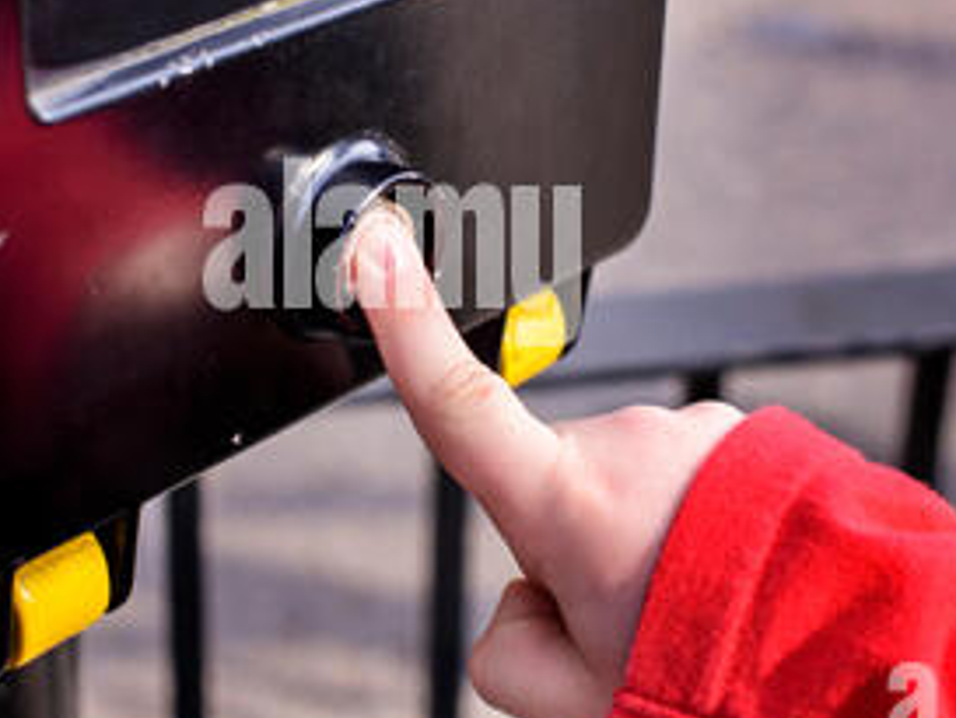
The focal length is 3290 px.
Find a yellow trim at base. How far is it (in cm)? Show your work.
Location: (57, 597)
Endpoints: (12, 667), (99, 544)
Size in the image = √((99 − 12)² + (667 − 544)²) = 151 px
Actual size ≈ 3.4 cm
Depth = focal length × actual size / size in the image = 3290 × 3.4 / 151 = 74.1 cm
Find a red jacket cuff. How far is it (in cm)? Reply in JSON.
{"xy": [712, 611], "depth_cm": 74.0}
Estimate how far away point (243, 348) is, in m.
0.75
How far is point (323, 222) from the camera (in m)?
0.74
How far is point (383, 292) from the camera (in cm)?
74.1
